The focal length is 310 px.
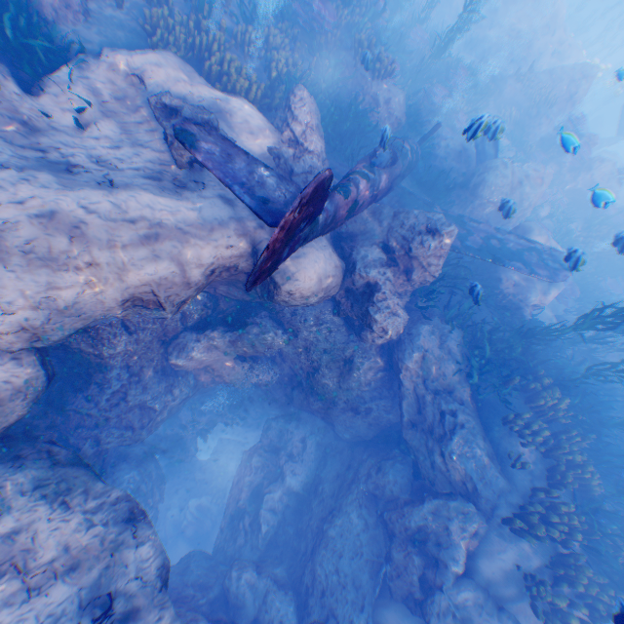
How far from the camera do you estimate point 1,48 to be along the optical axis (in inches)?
228

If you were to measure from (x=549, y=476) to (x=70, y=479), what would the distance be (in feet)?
35.4

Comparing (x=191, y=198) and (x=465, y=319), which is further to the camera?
(x=465, y=319)

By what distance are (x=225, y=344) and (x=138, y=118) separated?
5.55m

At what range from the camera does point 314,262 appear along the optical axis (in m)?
6.80

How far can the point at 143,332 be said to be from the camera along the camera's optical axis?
7.59m

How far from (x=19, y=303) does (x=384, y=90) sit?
12831 millimetres

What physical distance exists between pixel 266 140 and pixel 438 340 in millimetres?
7292

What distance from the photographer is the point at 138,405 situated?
27.8ft

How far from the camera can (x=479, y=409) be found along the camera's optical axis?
9117 millimetres

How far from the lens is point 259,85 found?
883 centimetres

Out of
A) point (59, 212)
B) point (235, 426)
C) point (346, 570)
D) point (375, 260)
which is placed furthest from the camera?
point (235, 426)

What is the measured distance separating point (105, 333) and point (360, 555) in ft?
28.5

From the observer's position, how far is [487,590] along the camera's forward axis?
7086mm

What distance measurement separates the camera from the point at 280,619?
26.2 ft

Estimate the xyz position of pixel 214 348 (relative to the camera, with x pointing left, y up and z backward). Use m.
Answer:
(2.67, -1.01, -8.59)

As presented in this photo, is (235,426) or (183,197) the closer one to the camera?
(183,197)

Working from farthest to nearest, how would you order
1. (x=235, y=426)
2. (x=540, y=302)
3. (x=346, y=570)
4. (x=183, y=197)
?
1. (x=235, y=426)
2. (x=540, y=302)
3. (x=346, y=570)
4. (x=183, y=197)

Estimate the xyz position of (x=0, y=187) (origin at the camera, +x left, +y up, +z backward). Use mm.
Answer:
(4524, 1805, -4531)

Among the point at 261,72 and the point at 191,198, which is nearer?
the point at 191,198

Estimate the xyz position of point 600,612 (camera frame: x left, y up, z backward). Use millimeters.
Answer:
(-6652, -6944, -7203)

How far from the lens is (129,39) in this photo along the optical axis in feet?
25.8

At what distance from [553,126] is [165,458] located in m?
28.4
